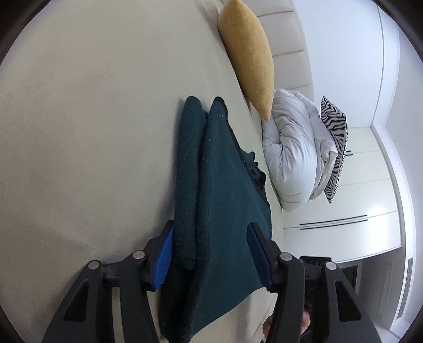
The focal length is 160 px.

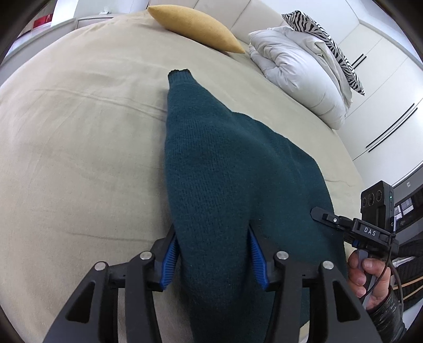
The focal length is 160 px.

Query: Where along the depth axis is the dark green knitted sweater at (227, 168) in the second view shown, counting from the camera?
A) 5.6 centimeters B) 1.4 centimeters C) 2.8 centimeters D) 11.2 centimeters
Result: D
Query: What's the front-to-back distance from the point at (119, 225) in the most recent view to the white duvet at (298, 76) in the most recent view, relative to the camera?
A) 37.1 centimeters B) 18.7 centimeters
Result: A
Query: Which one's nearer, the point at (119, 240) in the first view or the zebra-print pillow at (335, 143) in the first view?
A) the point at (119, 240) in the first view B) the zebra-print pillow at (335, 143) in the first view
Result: A
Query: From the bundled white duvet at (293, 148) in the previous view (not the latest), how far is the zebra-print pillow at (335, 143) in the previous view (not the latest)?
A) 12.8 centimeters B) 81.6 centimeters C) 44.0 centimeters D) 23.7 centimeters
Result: D
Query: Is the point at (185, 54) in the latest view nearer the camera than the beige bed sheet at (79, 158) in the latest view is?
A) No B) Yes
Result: A
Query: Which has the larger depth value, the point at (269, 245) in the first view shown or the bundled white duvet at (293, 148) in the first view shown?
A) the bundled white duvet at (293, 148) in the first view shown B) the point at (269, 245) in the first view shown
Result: A
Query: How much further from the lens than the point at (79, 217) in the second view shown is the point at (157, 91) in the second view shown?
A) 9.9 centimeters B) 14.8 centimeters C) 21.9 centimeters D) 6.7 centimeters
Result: A
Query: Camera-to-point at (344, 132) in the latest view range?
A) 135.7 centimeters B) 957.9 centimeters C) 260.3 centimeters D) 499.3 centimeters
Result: A
